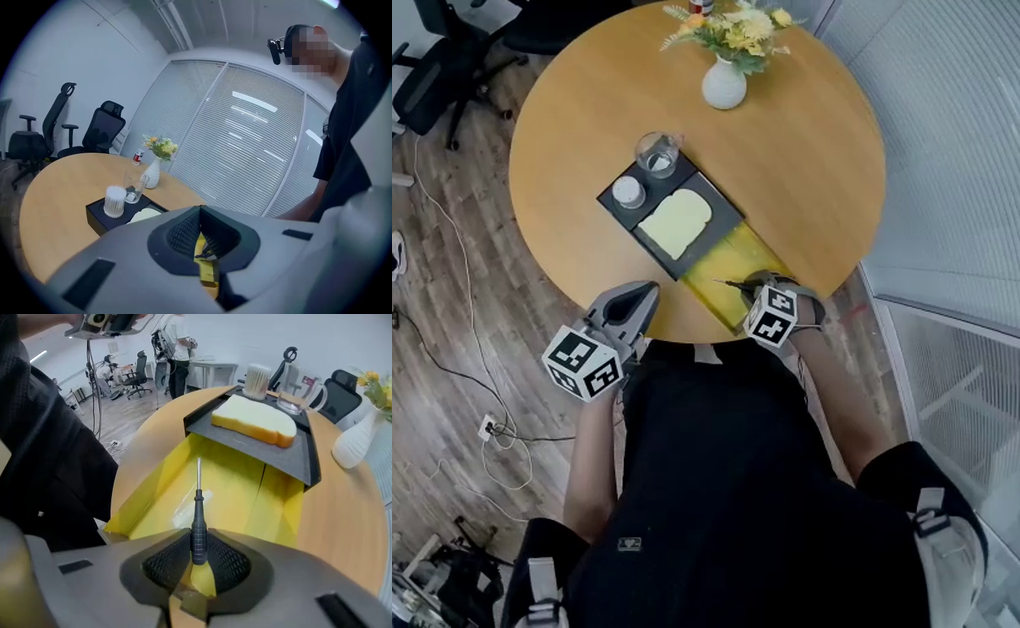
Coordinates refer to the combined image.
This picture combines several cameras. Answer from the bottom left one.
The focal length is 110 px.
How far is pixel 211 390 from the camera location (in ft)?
1.494

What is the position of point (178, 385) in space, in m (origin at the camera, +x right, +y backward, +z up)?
(-0.275, -1.467, 1.279)

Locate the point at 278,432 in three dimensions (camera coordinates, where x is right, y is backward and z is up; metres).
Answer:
(0.118, -0.136, 0.056)

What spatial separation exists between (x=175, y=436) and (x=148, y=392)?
10.655ft

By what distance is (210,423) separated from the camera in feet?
0.600

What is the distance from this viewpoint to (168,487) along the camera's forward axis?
18.4 cm

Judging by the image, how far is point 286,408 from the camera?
19.1cm

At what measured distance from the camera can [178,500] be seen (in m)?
0.171

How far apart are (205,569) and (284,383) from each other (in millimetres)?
361

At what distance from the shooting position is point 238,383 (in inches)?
65.36

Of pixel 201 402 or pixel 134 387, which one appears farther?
pixel 134 387

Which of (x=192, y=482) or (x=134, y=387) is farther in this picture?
(x=134, y=387)

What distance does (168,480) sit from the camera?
186mm

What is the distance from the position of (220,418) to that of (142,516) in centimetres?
19.0

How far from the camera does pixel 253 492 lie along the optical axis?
0.169m

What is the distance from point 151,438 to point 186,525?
21.4 centimetres
